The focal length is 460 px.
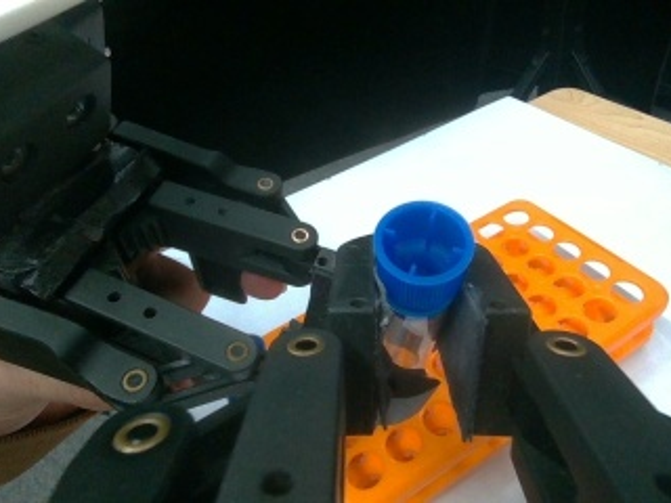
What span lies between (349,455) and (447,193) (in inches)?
10.89

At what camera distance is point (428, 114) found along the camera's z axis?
4.335ft

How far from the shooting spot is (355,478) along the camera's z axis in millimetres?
216

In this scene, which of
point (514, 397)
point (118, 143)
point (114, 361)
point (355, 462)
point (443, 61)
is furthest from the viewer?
point (443, 61)

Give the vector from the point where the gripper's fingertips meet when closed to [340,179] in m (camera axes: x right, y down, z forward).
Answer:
(-0.009, -0.083, 0.371)

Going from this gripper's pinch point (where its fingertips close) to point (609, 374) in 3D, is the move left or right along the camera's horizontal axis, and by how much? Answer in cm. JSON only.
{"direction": "right", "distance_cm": 2.3}

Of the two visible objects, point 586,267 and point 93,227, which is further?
point 586,267

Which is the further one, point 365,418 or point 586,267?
point 586,267

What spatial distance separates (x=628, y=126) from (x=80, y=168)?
530mm

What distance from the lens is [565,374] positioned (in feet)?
0.202

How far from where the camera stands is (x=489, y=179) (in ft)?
1.415

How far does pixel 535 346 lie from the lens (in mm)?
68

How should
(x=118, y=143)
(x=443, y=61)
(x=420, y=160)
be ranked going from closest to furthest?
(x=118, y=143), (x=420, y=160), (x=443, y=61)

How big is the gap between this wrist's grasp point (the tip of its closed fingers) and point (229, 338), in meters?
0.050

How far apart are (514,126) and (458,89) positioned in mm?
941

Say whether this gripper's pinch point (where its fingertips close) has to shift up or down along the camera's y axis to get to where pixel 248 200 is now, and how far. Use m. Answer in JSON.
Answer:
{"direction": "up", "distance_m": 0.025}

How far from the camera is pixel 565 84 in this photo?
4.572ft

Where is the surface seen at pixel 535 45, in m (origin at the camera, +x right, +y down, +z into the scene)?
(0.640, -0.659, 1.407)

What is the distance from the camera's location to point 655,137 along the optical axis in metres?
0.453

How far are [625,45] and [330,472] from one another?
1582 millimetres

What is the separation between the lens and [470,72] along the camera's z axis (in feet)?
4.392

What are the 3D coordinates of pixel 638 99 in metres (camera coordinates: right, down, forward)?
(0.907, -0.455, 1.298)

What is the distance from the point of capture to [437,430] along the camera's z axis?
0.736 ft

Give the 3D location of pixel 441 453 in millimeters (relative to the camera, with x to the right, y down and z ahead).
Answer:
(51, 96, 213)

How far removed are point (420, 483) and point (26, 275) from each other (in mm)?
178

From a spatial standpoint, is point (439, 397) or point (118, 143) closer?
point (118, 143)

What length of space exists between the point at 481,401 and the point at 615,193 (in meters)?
0.380
